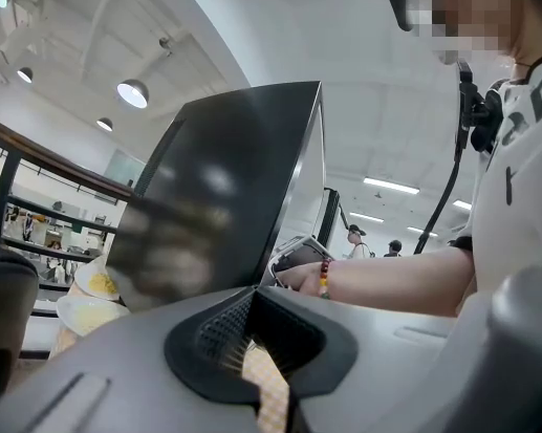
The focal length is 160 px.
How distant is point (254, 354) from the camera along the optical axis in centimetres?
27.3

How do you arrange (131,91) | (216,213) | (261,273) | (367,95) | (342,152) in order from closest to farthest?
(261,273)
(216,213)
(131,91)
(367,95)
(342,152)

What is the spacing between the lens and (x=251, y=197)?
178mm

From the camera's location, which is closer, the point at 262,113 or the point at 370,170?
the point at 262,113

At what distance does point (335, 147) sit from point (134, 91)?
391.1cm

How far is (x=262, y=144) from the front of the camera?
0.196m

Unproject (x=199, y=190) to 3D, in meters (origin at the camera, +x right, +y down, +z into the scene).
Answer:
(-0.099, -0.037, 0.206)

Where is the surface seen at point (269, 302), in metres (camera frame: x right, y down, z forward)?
(0.000, 0.055, 0.094)

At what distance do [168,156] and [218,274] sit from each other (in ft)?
0.833

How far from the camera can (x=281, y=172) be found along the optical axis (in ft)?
0.575

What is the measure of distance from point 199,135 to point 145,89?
8.192 ft

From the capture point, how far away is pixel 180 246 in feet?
0.618

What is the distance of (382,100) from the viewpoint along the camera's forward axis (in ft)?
6.367

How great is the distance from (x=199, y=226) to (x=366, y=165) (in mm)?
4359

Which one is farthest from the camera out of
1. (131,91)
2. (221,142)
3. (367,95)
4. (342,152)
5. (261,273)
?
(342,152)

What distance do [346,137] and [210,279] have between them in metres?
3.761

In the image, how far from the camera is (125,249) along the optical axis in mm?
232

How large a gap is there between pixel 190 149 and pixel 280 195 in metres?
0.196

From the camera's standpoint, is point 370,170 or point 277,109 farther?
point 370,170

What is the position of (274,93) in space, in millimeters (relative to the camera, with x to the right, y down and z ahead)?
(8, -204, 223)

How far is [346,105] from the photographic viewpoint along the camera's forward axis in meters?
2.317

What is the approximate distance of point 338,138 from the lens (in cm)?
312.9

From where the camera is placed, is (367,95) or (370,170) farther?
(370,170)
